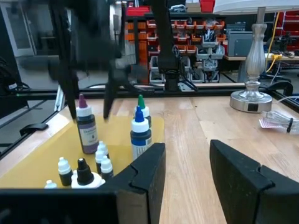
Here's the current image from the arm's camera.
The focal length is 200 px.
(1) Find the depth of the blue-tipped bottle at (139, 134).
[A] 27.8 centimetres
[B] 17.5 centimetres
[C] 69.9 centimetres
[D] 44.1 centimetres
Solution: A
(2) So if I just push forward from here, do I pass within 5 centimetres of the blue-tipped bottle at (139, 134)?
[A] Yes
[B] No
Solution: B
(3) Should the hand be moved left or right to match up with the purple-tipped bottle at (86, 127)?
[A] right
[B] left
Solution: B
(4) fingertips to the purple-tipped bottle at (86, 127), forward component along the gripper's axis only?
[A] 90.0 centimetres
[B] 13.0 centimetres
[C] 47.3 centimetres
[D] 24.8 centimetres
Solution: D
